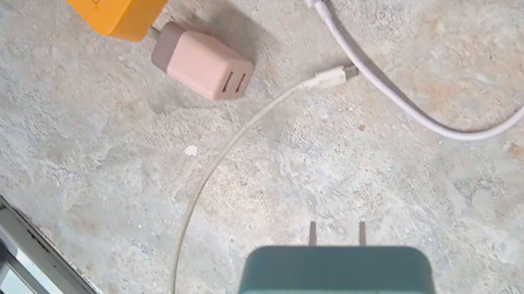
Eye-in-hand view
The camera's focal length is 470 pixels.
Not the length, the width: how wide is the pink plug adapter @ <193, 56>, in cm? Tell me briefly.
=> The pink plug adapter @ <193, 56> measures 3.0 centimetres across.
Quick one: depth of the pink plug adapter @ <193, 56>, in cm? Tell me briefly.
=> The pink plug adapter @ <193, 56> has a depth from the camera of 26.9 centimetres.
